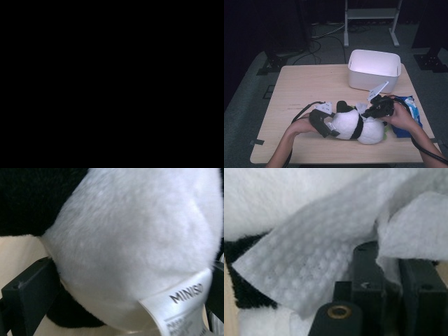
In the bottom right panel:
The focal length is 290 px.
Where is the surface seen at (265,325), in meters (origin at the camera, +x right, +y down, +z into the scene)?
(-0.031, 0.033, 0.131)

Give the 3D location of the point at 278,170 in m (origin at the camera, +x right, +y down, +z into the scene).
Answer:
(-0.024, -0.035, 0.124)

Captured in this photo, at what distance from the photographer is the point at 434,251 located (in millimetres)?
93

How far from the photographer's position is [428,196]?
0.323ft

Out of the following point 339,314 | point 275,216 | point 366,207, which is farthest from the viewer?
point 275,216

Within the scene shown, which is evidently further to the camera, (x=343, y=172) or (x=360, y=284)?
(x=343, y=172)

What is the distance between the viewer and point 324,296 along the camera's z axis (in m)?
0.105

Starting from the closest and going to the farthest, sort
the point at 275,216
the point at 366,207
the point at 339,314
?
1. the point at 339,314
2. the point at 366,207
3. the point at 275,216

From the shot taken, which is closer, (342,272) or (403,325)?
(403,325)

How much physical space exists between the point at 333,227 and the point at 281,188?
38 millimetres

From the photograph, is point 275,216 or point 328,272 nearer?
point 328,272

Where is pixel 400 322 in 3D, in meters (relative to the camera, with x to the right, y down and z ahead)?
(0.020, 0.022, 0.088)

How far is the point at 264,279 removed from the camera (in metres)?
0.100

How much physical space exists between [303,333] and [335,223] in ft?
0.142

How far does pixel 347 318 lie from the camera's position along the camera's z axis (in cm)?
6.9

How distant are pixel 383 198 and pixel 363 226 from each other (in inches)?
0.49

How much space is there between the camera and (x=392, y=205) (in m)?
0.100

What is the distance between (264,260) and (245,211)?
0.044m

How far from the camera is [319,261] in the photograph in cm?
10.5

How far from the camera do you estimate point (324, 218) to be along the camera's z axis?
0.325ft

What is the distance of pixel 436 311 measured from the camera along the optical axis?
0.074 metres

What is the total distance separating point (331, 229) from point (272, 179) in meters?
0.042
